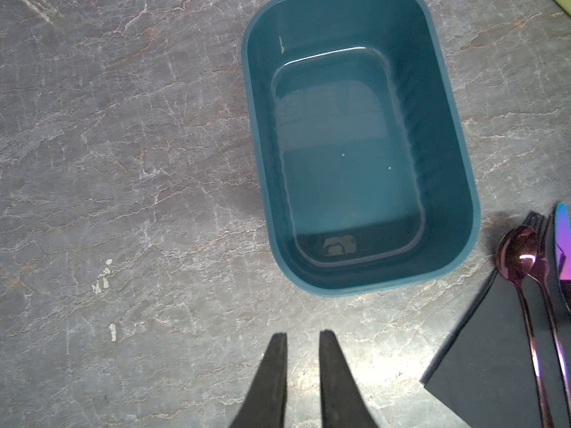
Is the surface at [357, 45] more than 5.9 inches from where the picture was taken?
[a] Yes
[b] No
[a]
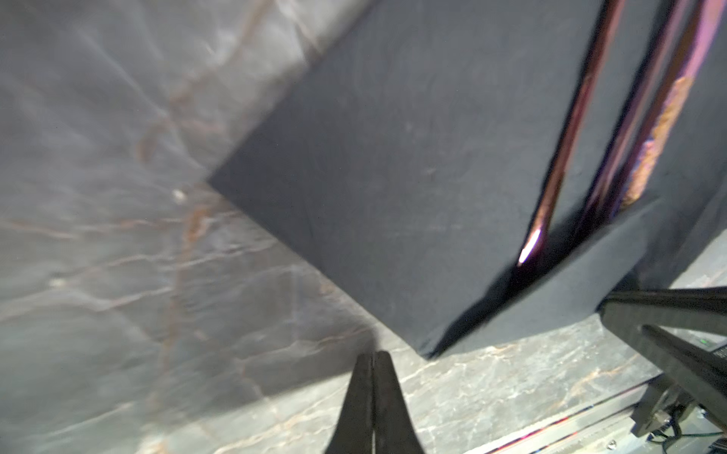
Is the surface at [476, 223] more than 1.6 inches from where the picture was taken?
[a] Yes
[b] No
[a]
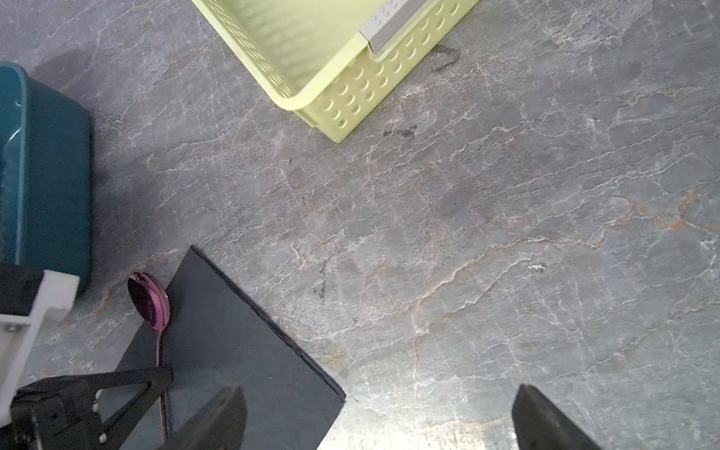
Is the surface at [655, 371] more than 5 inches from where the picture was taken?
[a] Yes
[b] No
[a]
